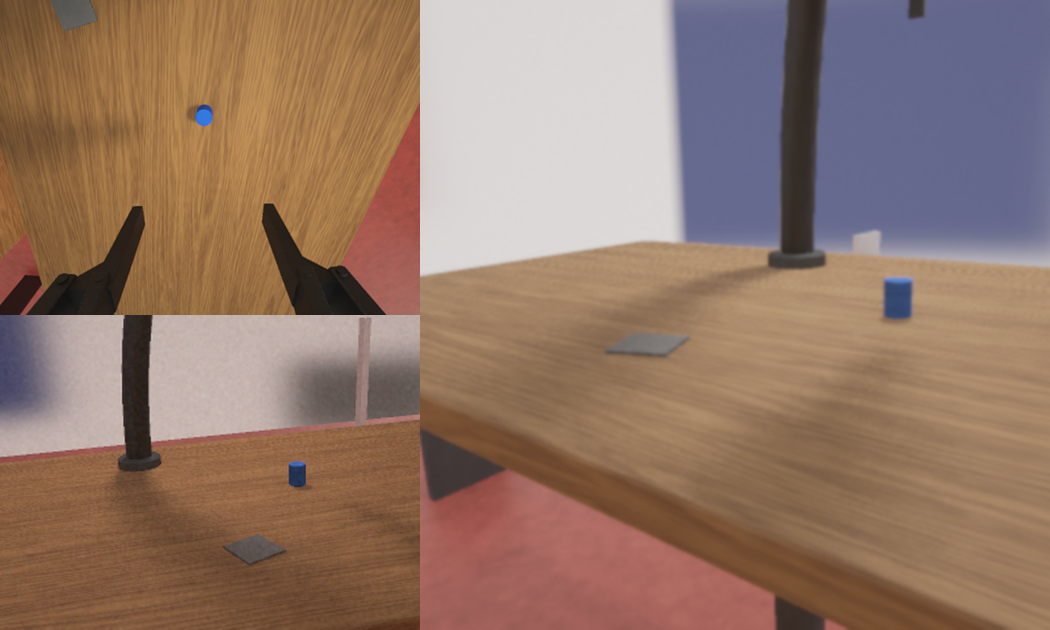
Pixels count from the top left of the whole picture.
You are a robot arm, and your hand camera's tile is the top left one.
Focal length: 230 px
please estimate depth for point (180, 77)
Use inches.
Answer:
15.3in
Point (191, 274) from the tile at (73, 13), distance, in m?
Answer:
0.594m
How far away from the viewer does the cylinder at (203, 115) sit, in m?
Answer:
0.378m
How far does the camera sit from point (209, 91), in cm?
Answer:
39.8cm
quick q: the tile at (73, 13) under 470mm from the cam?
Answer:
yes
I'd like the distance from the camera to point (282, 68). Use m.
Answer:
0.381m
